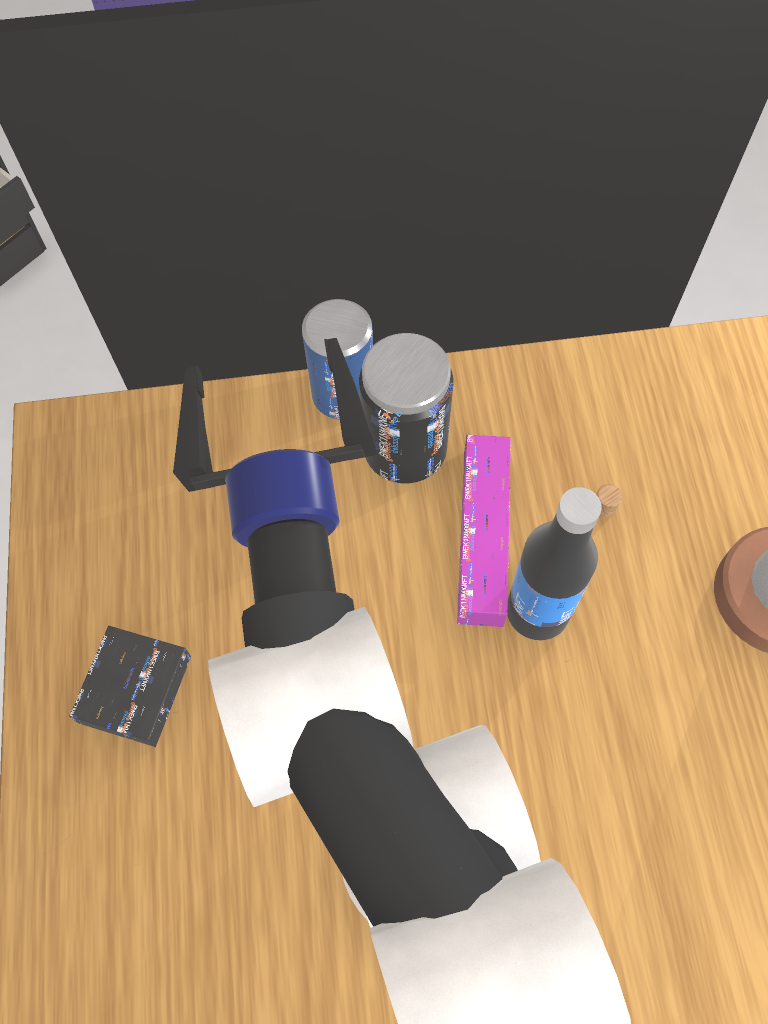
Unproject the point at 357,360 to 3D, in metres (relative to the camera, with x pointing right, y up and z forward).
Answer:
(-0.025, 0.142, 0.901)

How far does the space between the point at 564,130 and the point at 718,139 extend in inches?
8.71

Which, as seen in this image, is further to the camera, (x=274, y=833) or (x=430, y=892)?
(x=274, y=833)

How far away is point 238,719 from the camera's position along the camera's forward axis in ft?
2.023

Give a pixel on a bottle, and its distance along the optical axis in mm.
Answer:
(555, 567), 752 mm

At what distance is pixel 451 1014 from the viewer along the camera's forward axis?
490 millimetres

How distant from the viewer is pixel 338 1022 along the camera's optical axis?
764 millimetres

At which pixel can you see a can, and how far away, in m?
[350, 338], 0.890 m

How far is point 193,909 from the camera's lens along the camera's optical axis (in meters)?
0.800

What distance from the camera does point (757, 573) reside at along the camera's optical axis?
864 millimetres

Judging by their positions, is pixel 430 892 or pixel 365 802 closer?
pixel 430 892

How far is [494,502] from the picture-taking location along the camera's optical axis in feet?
2.987

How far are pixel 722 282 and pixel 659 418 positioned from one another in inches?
47.09

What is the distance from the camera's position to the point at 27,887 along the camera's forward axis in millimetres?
809

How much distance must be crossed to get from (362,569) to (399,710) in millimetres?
307

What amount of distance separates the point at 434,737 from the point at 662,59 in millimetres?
852

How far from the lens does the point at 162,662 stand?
859mm

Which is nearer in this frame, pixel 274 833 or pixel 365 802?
pixel 365 802

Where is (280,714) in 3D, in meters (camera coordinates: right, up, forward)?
(-0.067, -0.130, 0.618)
